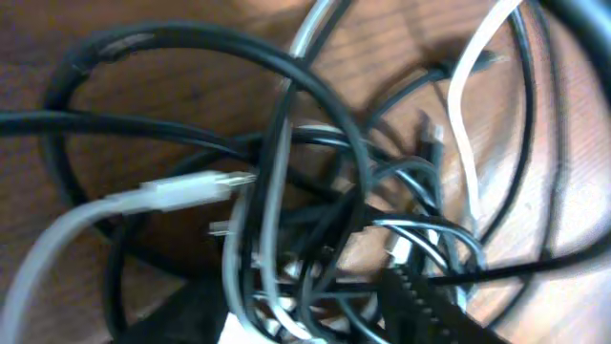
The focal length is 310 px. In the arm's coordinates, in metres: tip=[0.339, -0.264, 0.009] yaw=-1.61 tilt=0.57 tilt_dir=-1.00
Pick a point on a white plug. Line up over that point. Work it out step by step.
White plug: pixel (186, 191)
Going straight down, the gripper lands at: (301, 278)
Error right in the picture ≈ -0.031 m
Error up in the picture ≈ 0.029 m
Picture right, in the arm's axes = (cos(yaw), sin(yaw)) = (cos(-1.61), sin(-1.61)) = (-0.039, -0.999)
Picture up, in the arm's axes = (-sin(yaw), cos(yaw)) = (0.999, -0.039)
Move = error right * picture right + error up * picture up = -0.031 * (-0.039, -0.999) + 0.029 * (0.999, -0.039) = (0.030, 0.030) m
Target = tip + move = (0.339, -0.264) + (0.030, 0.030) = (0.369, -0.234) m
Distance to move = sqrt(0.030^2 + 0.030^2) = 0.042 m
Already lined up (within 0.02 m)? 0.042 >= 0.02, so no
